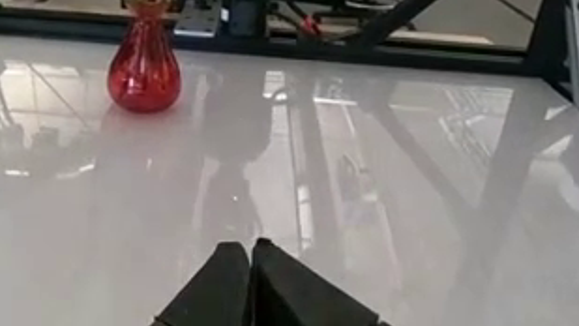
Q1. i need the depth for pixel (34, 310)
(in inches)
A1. 12.2

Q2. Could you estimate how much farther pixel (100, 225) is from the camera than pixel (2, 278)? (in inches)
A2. 2.4

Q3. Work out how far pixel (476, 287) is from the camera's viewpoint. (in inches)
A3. 15.3

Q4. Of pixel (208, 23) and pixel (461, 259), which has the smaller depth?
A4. pixel (461, 259)

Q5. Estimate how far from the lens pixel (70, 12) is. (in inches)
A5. 29.4

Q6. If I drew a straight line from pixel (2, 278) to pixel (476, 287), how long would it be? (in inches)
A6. 11.1

